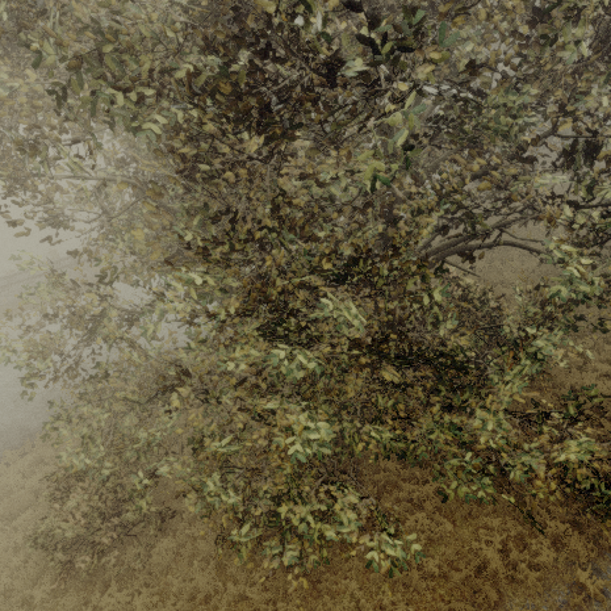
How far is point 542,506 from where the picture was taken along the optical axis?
10293mm

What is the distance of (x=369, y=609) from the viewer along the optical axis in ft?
29.9

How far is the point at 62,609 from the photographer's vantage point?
991cm

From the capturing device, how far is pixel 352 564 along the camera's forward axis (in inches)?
392

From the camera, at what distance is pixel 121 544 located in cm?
1151

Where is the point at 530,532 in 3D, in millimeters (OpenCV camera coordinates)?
(5386, 5463, 9969)

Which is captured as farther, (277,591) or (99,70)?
(277,591)

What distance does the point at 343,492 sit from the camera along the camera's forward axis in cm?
778

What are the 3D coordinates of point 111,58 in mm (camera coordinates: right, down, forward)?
(-1877, -2378, 4109)

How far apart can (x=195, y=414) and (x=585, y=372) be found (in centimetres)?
1220

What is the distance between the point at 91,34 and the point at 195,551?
36.2ft

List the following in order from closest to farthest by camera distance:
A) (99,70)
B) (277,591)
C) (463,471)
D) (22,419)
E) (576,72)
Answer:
(99,70) → (576,72) → (463,471) → (277,591) → (22,419)

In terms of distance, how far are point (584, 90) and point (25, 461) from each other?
1818 centimetres

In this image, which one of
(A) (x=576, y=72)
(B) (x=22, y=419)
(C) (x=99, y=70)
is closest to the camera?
(C) (x=99, y=70)

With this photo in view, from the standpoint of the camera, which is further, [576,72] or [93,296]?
[93,296]

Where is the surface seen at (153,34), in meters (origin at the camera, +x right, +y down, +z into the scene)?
(-1.47, -2.60, 4.11)

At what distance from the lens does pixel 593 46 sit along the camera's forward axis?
6.10 metres

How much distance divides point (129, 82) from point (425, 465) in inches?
452

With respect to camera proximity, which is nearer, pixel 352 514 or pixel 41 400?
pixel 352 514

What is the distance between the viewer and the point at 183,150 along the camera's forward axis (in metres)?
4.55

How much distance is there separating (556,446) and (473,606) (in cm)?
451

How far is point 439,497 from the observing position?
10.9m

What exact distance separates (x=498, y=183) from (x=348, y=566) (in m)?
9.15
